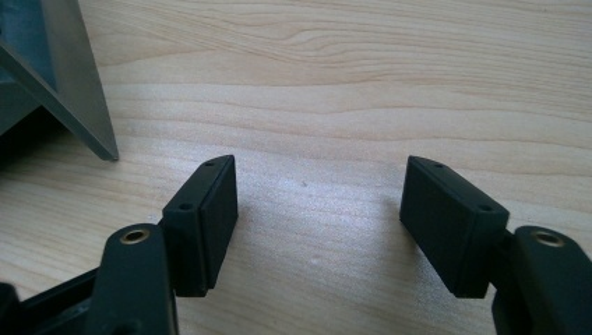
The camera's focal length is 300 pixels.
**Question:** I need the actual distance from the spot at pixel x=404, y=39 to the spot at pixel x=380, y=25, not the on-screen one.
**Answer:** Somewhere around 15 millimeters.

**Question:** In three-dimensional space, how far apart are the spot at pixel x=32, y=201 and the spot at pixel x=535, y=158?
**Answer:** Approximately 187 millimeters.

**Question:** i need the depth for the spot at pixel x=97, y=150
**Answer:** Around 105 millimeters.

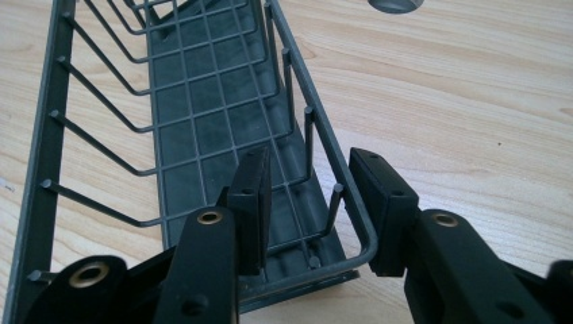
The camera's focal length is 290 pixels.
**Question:** I need the actual distance from the spot at pixel x=303, y=24 to the spot at pixel x=256, y=196, not the on-screen one.
**Answer:** Somewhere around 217 millimeters.

**Question:** In three-dimensional space, how far apart are the spot at pixel x=391, y=20 and the spot at pixel x=562, y=189?
**Answer:** Approximately 170 millimeters.

**Question:** i need the depth for the spot at pixel x=89, y=222
**Answer:** Around 189 millimeters.

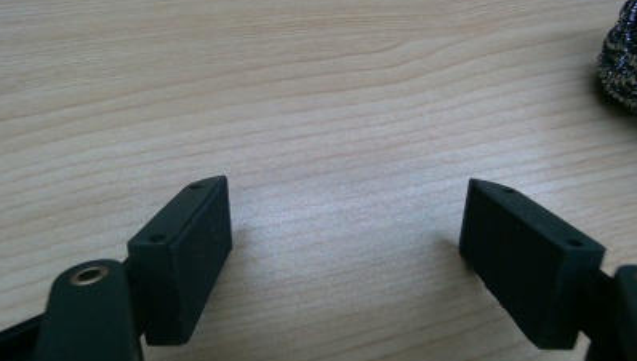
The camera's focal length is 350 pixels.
**Question:** I need the actual distance from the spot at pixel x=594, y=13 to the spot at pixel x=12, y=200, not the on-screen one.
**Answer:** Somewhere around 251 millimeters.

**Question:** In three-dimensional space, how far apart are the spot at pixel x=156, y=241 and the spot at pixel x=287, y=51?
**Answer:** Approximately 109 millimeters.

**Question:** i need the depth for the spot at pixel x=156, y=241
**Answer:** Around 62 millimeters.

